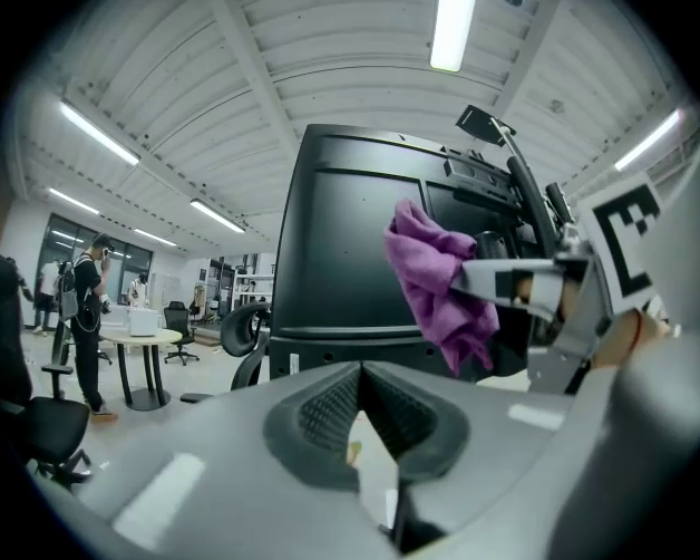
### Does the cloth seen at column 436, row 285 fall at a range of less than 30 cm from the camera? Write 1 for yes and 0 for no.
1

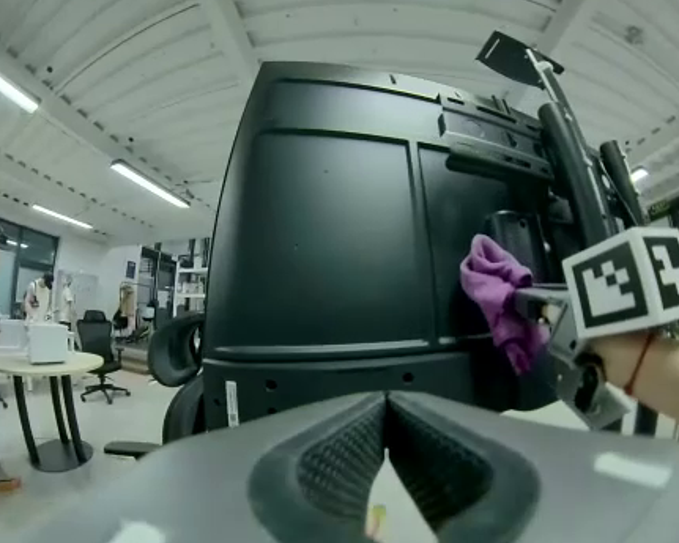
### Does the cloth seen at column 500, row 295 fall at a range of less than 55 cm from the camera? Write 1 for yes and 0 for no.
1

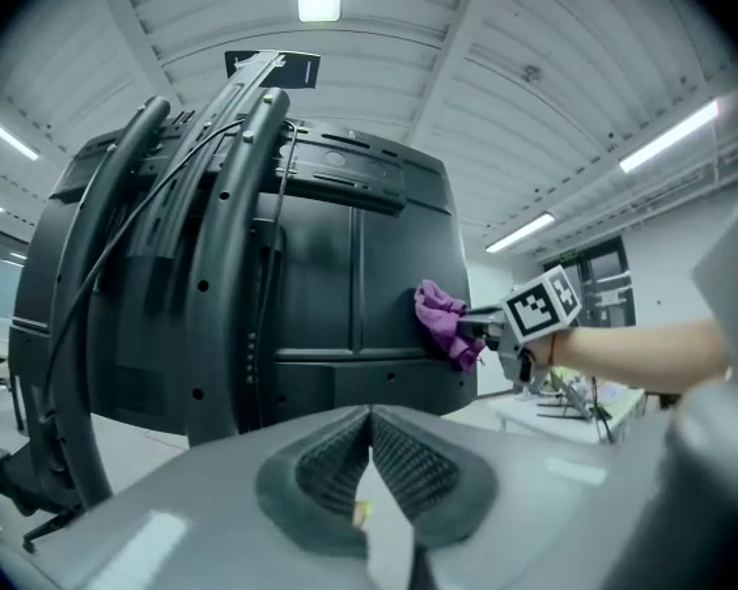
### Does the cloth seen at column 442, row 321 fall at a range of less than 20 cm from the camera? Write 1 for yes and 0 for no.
0

